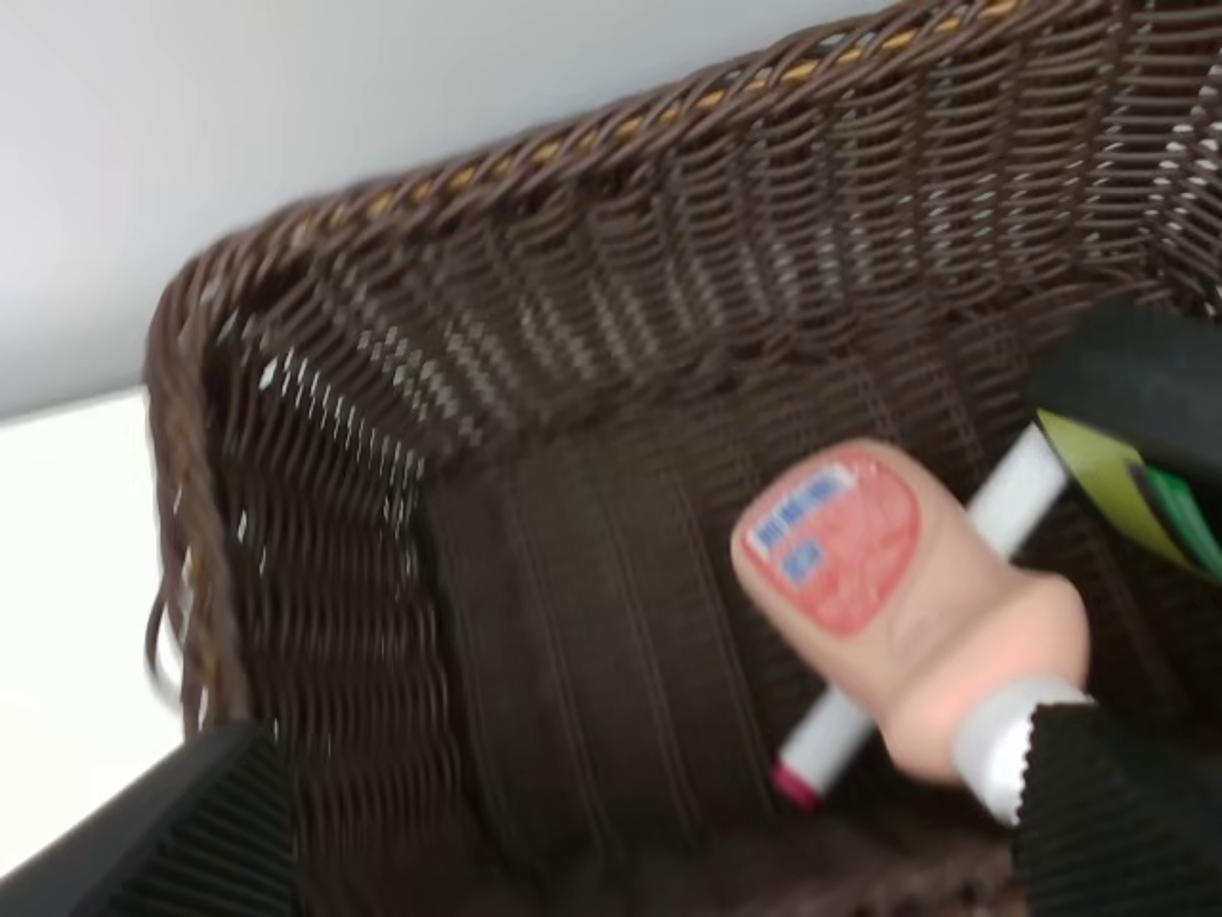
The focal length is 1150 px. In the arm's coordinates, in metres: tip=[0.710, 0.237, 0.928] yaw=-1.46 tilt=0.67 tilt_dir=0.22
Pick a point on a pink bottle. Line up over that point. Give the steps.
Pink bottle: pixel (860, 554)
Where the gripper would land: (696, 764)
Offset right in the image ≈ 0.040 m
Offset up in the image ≈ 0.046 m
Image right, in the arm's axes = (cos(yaw), sin(yaw)) = (cos(-1.46), sin(-1.46)) = (0.111, -0.994)
Image up, in the arm's axes = (-sin(yaw), cos(yaw)) = (0.994, 0.111)
Move = offset right * image right + offset up * image up = 0.040 * (0.111, -0.994) + 0.046 * (0.994, 0.111) = (0.050, -0.035) m
Goal = tip + move = (0.710, 0.237) + (0.050, -0.035) = (0.760, 0.202) m
Length of the move = sqrt(0.050^2 + (-0.035)^2) = 0.061 m
Lined up already (within 0.02 m)? 0.061 >= 0.02, so no
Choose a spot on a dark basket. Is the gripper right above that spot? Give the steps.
Dark basket: pixel (472, 402)
Where the gripper would land: (696, 764)
Offset right in the image ≈ -0.062 m
Offset up in the image ≈ 0.102 m
Image right, in the arm's axes = (cos(yaw), sin(yaw)) = (cos(-1.46), sin(-1.46)) = (0.111, -0.994)
Image up, in the arm's axes = (-sin(yaw), cos(yaw)) = (0.994, 0.111)
Move = offset right * image right + offset up * image up = -0.062 * (0.111, -0.994) + 0.102 * (0.994, 0.111) = (0.095, 0.073) m
Goal = tip + move = (0.710, 0.237) + (0.095, 0.073) = (0.805, 0.310) m
Length of the move = sqrt(0.095^2 + 0.073^2) = 0.120 m
Lined up (within 0.02 m)? 0.120 >= 0.02, so no
